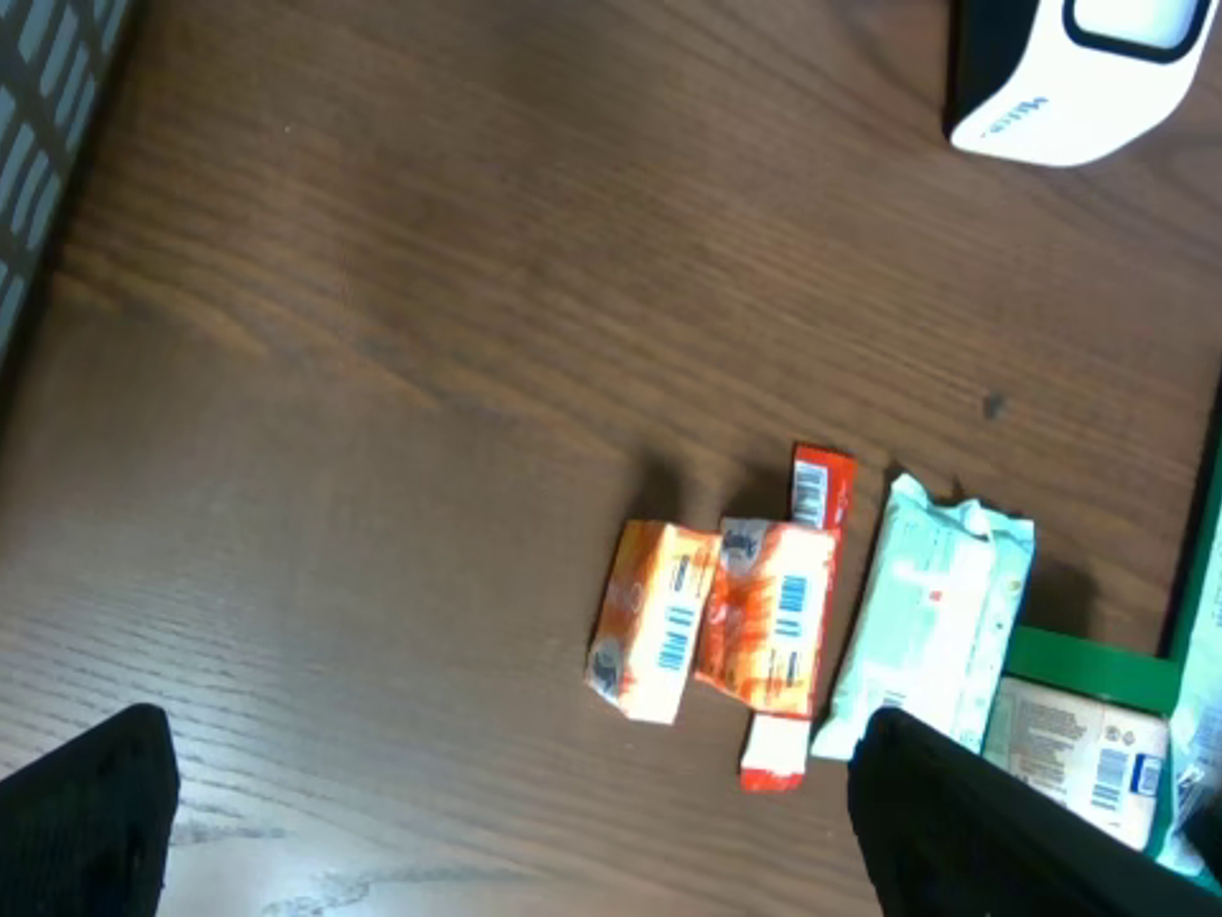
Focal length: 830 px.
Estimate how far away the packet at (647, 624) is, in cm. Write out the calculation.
Actual span ≈ 7.4 cm
Edges: (624, 714), (674, 525)
Apparent span = sqrt((674 - 624)^2 + (714 - 525)^2) = 196 px
Distance from the camera = focal length * actual span / apparent span = 830 * 7.4 / 196 = 31.3 cm
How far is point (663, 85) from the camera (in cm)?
37.6
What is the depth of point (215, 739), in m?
0.327
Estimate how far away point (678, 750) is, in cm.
36.9
